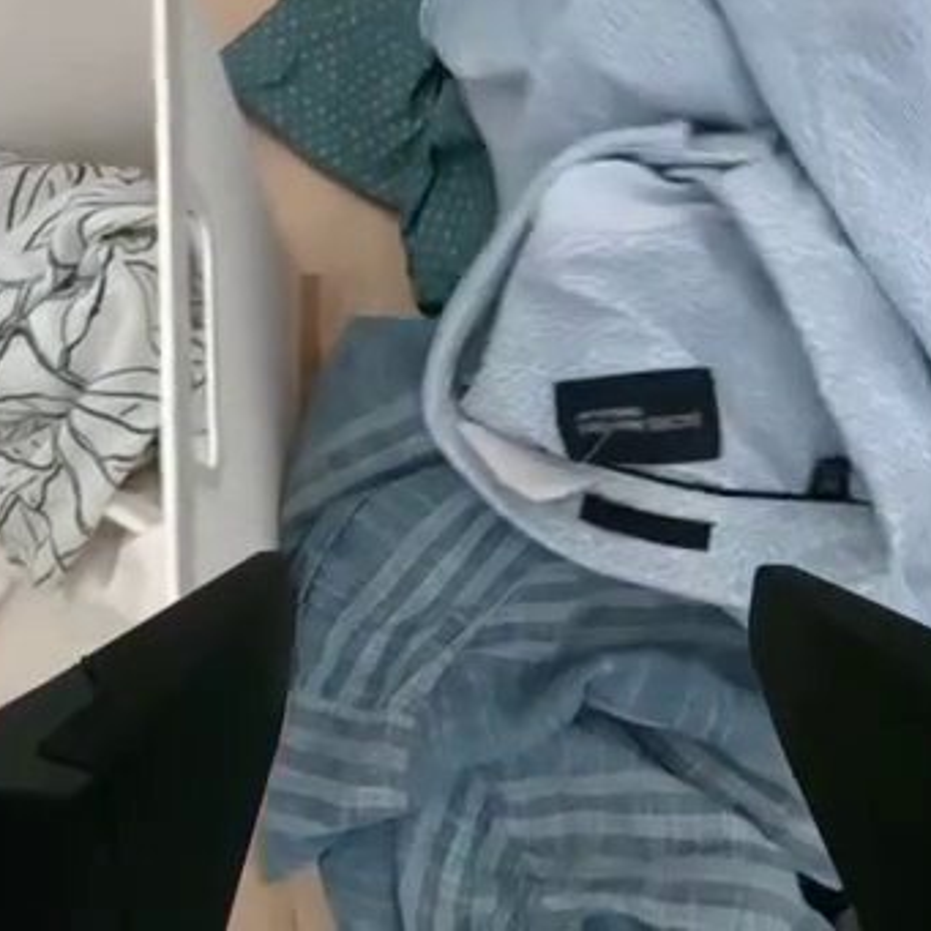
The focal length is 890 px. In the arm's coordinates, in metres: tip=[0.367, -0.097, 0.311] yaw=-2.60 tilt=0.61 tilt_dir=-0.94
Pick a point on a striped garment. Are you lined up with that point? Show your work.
Striped garment: at (498, 713)
Spot straight below the gripper: (513, 651)
Error right in the picture ≈ -0.006 m
Error up in the picture ≈ -0.023 m
Picture right, in the arm's axes = (cos(yaw), sin(yaw)) = (cos(-2.60), sin(-2.60)) = (-0.857, -0.516)
Picture up, in the arm's axes = (-sin(yaw), cos(yaw)) = (0.516, -0.857)
Move = error right · picture right + error up · picture up = -0.006 · (-0.857, -0.516) + (-0.023) · (0.516, -0.857) = (-0.007, 0.023) m
New position = tip + move = (0.367, -0.097) + (-0.007, 0.023) = (0.360, -0.074) m
Length of the move = √((-0.007)² + 0.023²) = 0.024 m
Lined up (within 0.02 m)? 0.024 ≥ 0.02, so no
